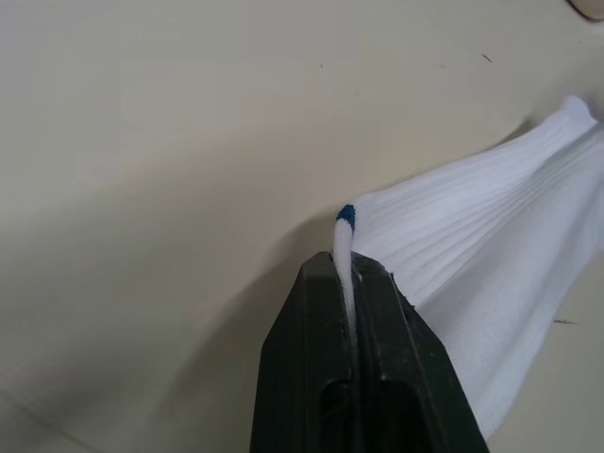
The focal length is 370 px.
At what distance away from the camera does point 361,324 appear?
0.219 feet

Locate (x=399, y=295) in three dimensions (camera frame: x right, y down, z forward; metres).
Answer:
(0.019, 0.014, 0.074)

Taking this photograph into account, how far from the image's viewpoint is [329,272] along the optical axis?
77 mm

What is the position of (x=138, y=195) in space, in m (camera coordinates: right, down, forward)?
(-0.047, -0.009, 0.105)

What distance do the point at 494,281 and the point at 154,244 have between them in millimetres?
104

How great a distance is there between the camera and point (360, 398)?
0.203 ft

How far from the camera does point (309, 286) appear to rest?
73 mm

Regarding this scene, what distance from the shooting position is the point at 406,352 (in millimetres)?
62

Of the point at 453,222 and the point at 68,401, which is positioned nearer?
the point at 68,401

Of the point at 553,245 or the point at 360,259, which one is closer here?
the point at 360,259

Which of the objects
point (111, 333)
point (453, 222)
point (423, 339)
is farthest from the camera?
point (453, 222)

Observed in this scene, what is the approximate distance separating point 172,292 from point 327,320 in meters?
0.050

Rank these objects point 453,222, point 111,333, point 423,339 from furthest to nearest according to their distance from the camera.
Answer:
point 453,222 → point 111,333 → point 423,339

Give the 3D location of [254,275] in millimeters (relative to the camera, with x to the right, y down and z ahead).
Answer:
(-15, 14, 108)

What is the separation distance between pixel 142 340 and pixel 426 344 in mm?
67

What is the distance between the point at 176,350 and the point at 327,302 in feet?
0.151

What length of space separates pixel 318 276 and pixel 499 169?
0.112m

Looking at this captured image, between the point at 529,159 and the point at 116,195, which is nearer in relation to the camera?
the point at 116,195

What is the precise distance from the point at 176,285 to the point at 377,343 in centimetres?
5.9

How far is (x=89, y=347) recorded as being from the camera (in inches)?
3.41

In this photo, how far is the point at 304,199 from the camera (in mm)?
124

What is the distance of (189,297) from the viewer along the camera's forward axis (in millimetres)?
98

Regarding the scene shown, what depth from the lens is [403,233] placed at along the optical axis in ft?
0.389
